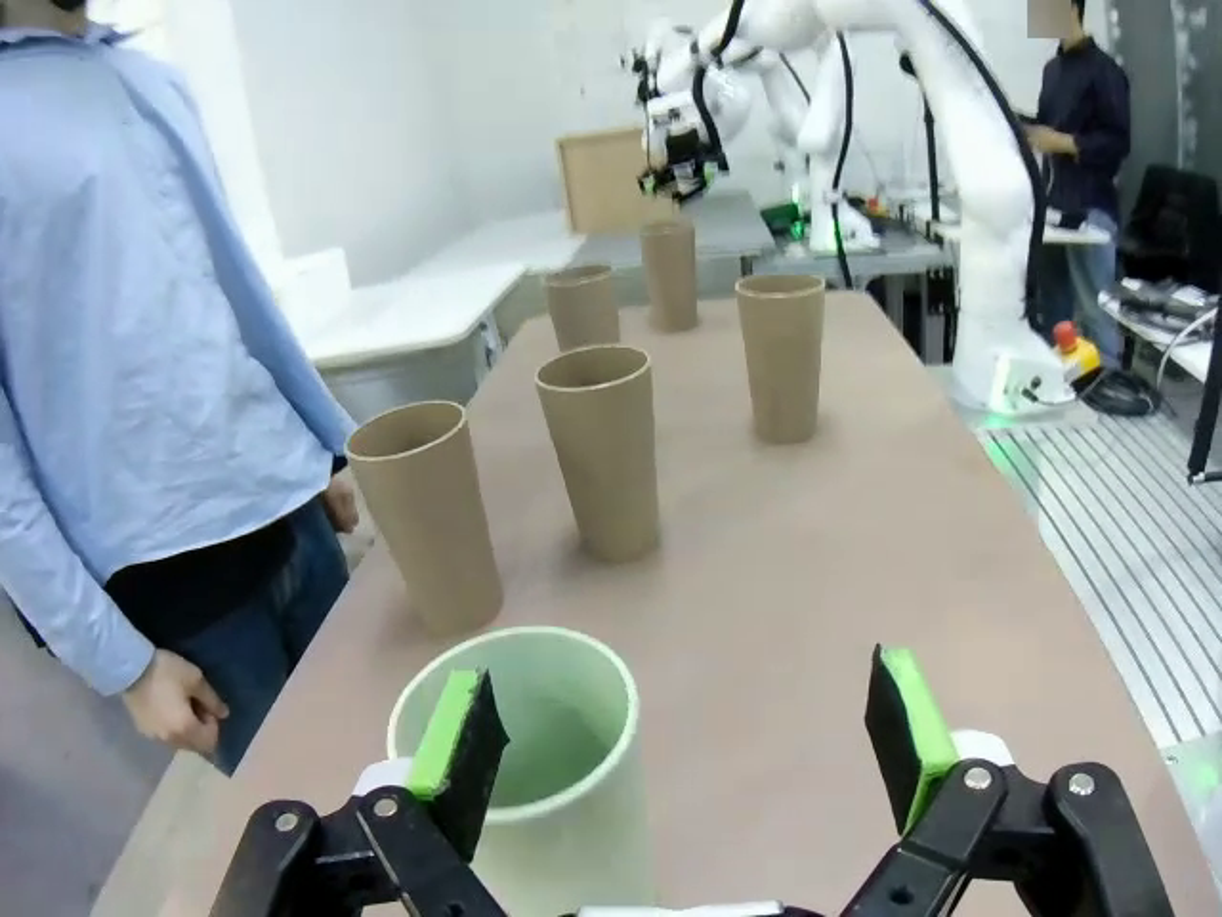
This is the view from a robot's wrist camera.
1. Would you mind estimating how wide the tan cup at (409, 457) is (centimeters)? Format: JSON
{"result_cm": 7.5}
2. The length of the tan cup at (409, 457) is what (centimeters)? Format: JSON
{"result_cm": 17.1}
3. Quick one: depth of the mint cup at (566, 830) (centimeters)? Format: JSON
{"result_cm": 19.6}
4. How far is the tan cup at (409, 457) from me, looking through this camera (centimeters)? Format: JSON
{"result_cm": 42.2}
